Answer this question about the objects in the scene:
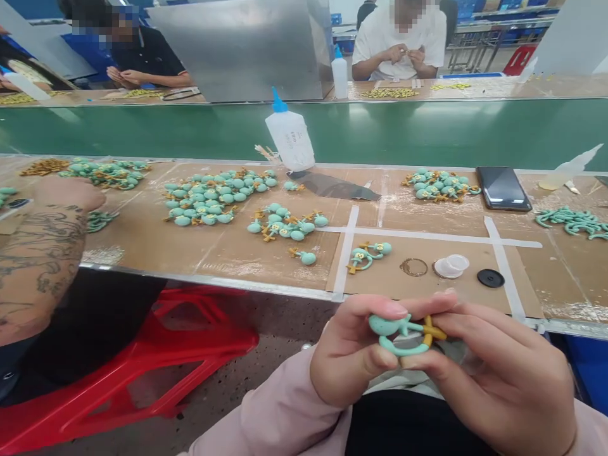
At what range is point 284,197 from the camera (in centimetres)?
47.7

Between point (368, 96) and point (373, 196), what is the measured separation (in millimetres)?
822

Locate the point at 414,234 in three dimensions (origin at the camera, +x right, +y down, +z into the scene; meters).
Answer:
(0.190, 0.016, 0.318)

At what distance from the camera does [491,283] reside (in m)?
0.24

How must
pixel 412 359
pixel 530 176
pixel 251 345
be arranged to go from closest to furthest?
pixel 412 359 → pixel 530 176 → pixel 251 345

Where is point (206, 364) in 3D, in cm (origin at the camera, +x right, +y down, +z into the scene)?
(-32.2, 61.7, 77.4)

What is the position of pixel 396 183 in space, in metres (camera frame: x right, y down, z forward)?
(0.211, -0.135, 0.428)

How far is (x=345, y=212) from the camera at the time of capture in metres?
0.40

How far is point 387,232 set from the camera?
34.0cm

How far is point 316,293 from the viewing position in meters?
0.31

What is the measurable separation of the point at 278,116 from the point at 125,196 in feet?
1.54

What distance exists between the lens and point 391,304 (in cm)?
11.8

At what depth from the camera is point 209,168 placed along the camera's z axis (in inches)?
24.53

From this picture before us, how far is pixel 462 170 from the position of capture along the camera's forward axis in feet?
1.32

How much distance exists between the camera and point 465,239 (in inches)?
11.29

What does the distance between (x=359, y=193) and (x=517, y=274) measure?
332 mm

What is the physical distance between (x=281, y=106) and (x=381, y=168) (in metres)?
0.27

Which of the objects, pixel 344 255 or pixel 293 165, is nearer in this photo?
pixel 344 255

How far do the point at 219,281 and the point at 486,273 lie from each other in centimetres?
42.4

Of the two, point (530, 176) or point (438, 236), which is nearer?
point (438, 236)

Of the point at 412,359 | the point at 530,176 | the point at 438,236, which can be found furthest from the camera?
the point at 530,176

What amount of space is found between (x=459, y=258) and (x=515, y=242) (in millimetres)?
141
